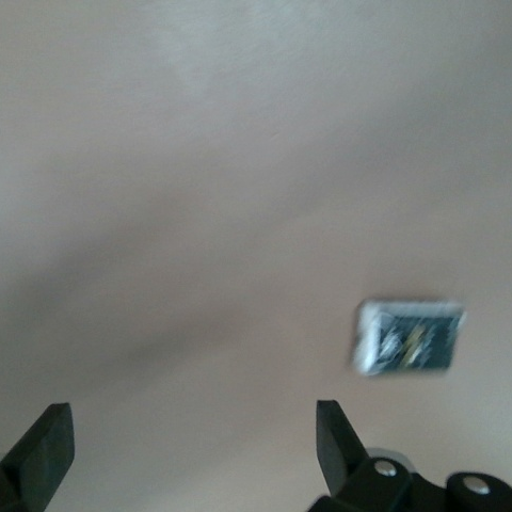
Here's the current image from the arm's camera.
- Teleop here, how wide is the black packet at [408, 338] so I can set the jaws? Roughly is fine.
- The black packet at [408, 338] has a width of 83 mm.
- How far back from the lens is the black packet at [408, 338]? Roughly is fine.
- The distance between the lens and the black packet at [408, 338] is 330 mm.
